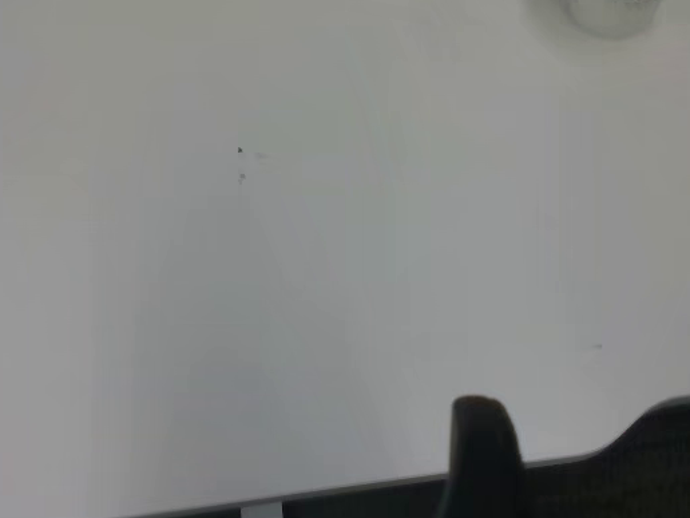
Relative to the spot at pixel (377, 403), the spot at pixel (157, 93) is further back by 11.4 cm.
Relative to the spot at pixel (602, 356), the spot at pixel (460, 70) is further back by 10.3 cm.
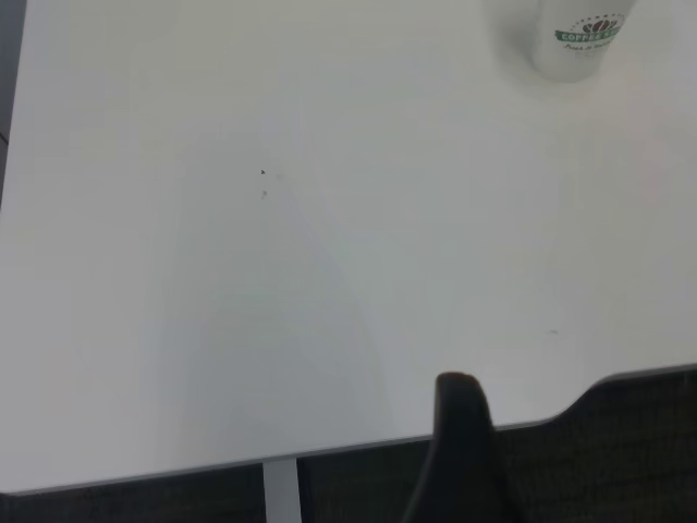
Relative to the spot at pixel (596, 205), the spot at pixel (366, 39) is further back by 8.8 cm.
